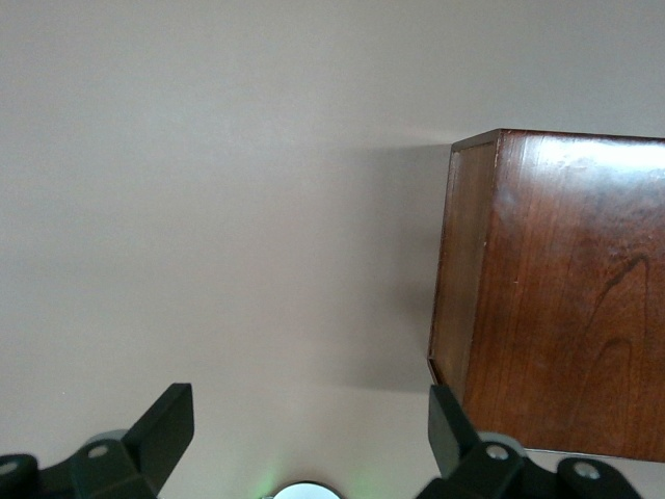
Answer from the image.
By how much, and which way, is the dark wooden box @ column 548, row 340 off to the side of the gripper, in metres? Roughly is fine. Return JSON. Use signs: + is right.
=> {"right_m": 0.23}
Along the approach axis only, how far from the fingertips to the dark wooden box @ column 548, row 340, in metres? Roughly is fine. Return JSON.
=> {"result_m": 0.25}
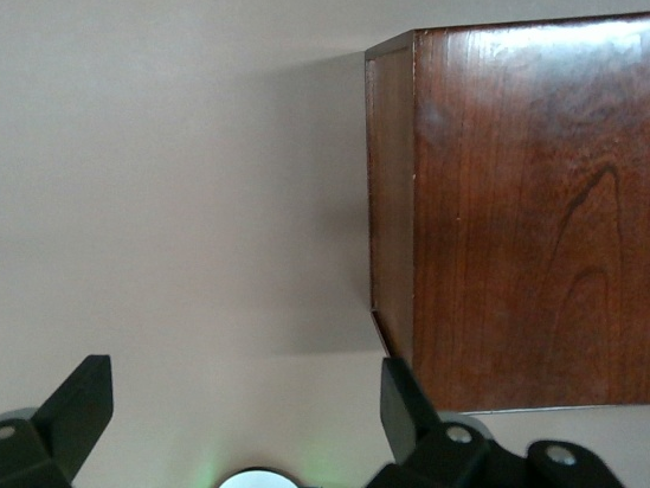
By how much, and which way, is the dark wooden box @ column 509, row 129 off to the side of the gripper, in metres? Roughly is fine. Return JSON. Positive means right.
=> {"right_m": 0.20}
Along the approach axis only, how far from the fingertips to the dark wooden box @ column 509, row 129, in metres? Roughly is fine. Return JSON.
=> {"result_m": 0.21}
